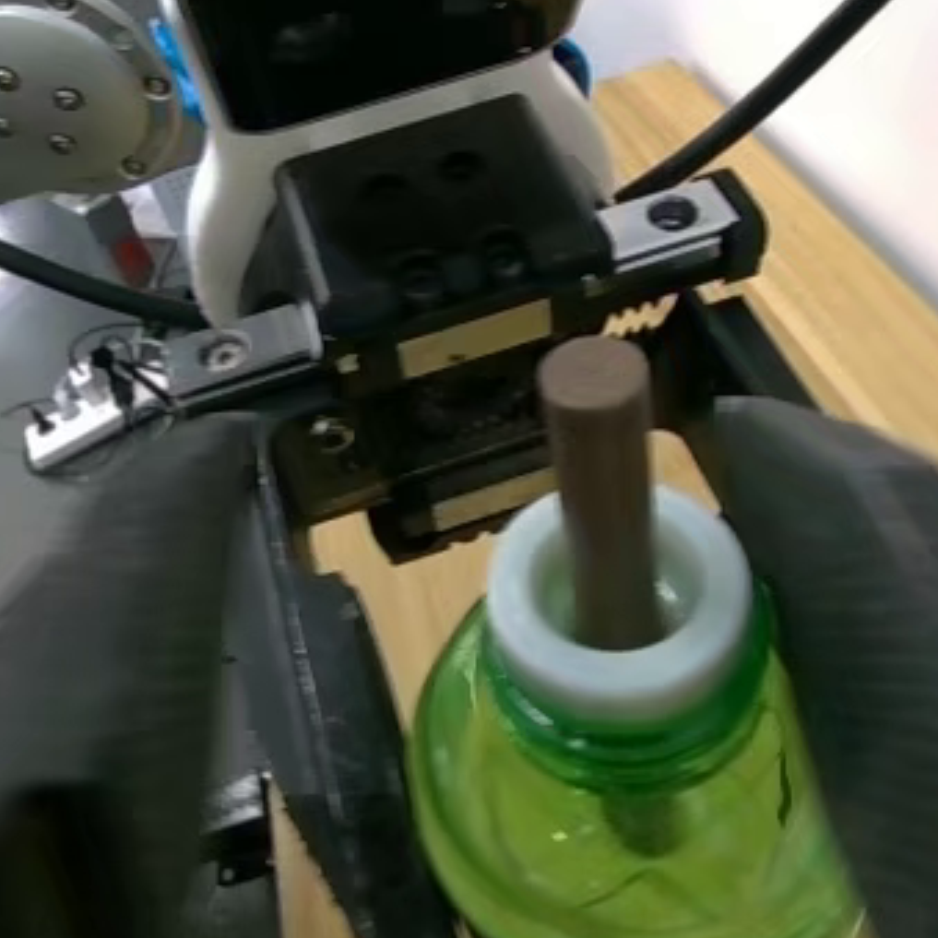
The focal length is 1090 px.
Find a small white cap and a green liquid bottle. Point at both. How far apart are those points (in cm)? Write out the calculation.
Small white cap: pixel (648, 684), depth ≈ 7.9 cm
Green liquid bottle: pixel (623, 828), depth ≈ 8.7 cm
Offset in the image plane ≈ 1.4 cm
Depth offset = 8.7 − 7.9 = 0.8 cm
Total distance = √(offset in the image plane² + depth offset²) = √(1.4² + 0.8²) = 1.6 cm
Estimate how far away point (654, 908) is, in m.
0.088
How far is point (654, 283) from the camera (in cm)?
12.8
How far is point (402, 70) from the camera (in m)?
0.128
